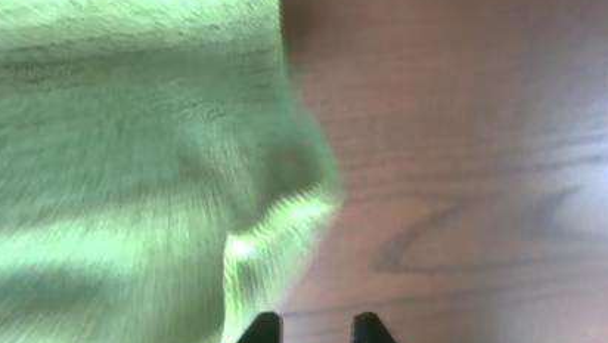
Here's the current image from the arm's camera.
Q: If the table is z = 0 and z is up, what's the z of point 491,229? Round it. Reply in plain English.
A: Its height is 0 centimetres.
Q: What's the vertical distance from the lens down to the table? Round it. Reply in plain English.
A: The camera is at 20 centimetres.
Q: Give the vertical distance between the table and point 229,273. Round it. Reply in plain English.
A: It's 2 centimetres up.
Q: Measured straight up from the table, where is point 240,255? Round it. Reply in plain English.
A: It's 2 centimetres up.
